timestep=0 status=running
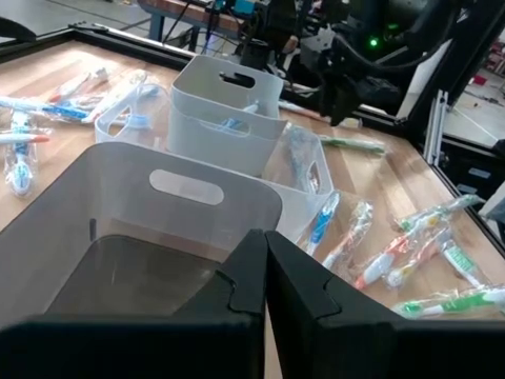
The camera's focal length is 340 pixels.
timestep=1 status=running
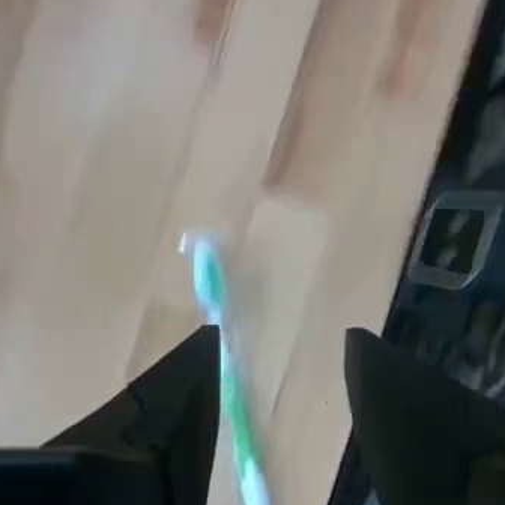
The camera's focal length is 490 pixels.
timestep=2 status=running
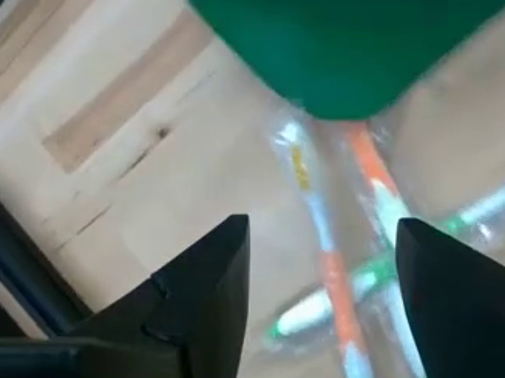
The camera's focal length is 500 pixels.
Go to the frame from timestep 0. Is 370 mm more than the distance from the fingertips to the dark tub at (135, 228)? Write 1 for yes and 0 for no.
1
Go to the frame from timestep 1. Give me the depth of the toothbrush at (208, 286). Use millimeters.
approximately 254 mm
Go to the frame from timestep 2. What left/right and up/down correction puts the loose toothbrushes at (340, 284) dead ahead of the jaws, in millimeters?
22 mm right, 96 mm down
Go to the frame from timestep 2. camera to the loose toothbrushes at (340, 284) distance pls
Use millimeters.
approximately 266 mm
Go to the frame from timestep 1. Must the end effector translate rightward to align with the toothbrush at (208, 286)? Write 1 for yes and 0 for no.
0
